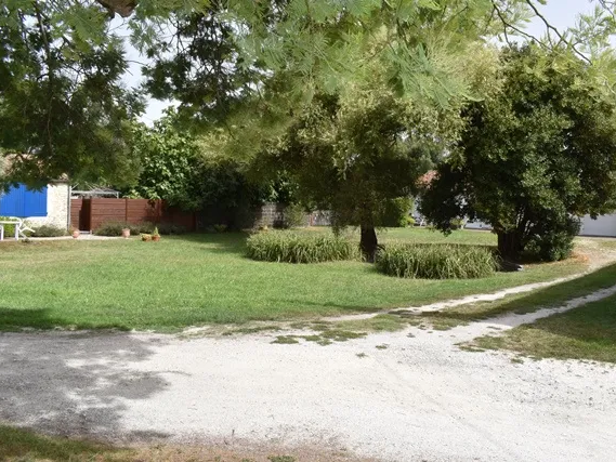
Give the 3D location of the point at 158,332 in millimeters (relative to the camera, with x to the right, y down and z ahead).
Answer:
(-1966, 1339, 9079)

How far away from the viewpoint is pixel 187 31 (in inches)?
297

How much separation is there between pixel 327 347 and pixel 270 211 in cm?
2889

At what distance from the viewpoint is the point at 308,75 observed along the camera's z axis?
15.1 feet

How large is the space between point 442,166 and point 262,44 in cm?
1817

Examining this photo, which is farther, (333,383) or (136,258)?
(136,258)

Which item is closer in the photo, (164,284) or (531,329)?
(531,329)

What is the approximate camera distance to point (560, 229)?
22.1 m

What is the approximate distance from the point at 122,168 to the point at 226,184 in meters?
25.8

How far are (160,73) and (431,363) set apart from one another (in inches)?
173

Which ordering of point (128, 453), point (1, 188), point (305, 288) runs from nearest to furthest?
point (128, 453) → point (1, 188) → point (305, 288)

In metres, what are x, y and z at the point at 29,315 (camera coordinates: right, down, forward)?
(-4.04, 1.23, 10.03)

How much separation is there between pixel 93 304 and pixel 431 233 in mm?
26897

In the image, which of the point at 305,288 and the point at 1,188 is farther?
the point at 305,288

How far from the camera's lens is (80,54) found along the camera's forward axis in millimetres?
7287

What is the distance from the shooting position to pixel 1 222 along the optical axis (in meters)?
25.2

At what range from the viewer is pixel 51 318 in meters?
9.82

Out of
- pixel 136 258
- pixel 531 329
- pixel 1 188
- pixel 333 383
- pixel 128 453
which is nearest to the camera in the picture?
pixel 128 453

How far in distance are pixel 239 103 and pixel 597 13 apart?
380 centimetres

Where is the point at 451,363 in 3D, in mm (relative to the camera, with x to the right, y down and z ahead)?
(1613, 1480, 7688)

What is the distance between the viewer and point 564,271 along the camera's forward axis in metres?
19.5

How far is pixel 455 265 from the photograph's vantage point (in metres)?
17.5

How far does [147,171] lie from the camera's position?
33156 millimetres
